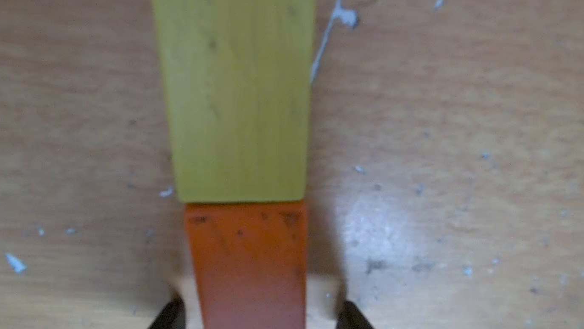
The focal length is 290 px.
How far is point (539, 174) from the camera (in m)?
0.078
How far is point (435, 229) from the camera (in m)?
0.084
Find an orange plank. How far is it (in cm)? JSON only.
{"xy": [249, 239], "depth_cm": 7.1}
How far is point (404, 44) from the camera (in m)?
0.065
